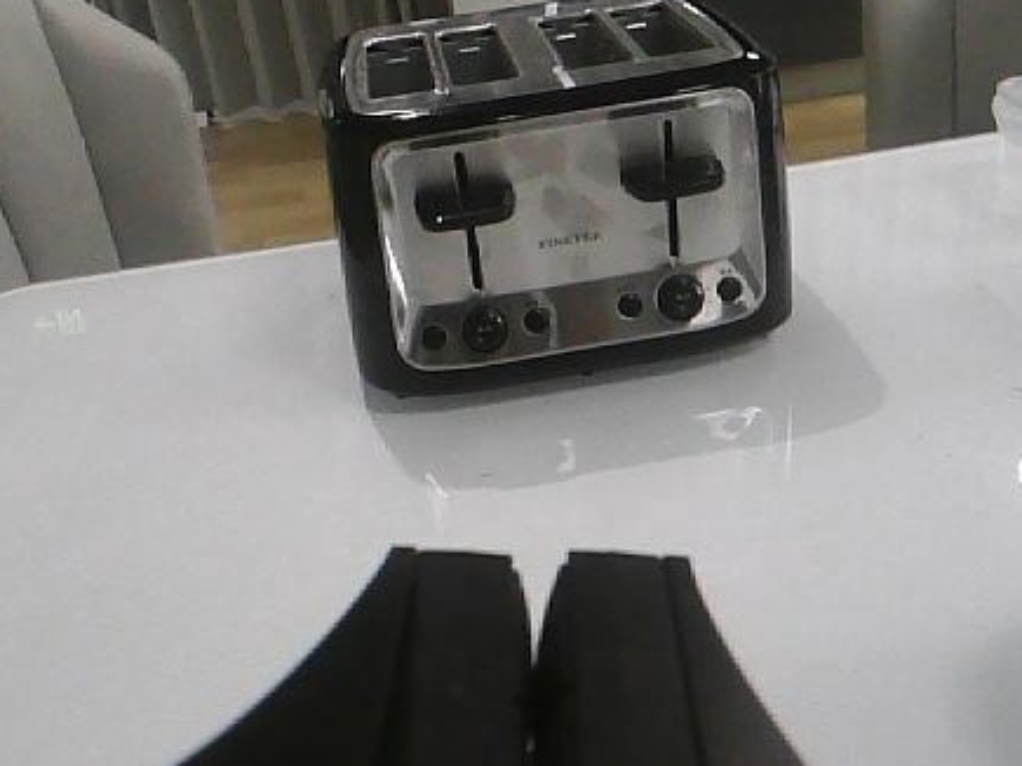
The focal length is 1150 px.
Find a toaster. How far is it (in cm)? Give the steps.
Location: (555, 172)
Edges: (338, 219), (782, 157)
Apparent size = √((782 - 338)² + (219 - 157)²) = 448 px
Physical size ≈ 24.8 cm
Depth = focal length · physical size / apparent size = 1150 · 24.8 / 448 = 63.7 cm
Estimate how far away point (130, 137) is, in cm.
155.1
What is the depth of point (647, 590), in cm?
10.8
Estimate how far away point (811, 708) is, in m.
0.449
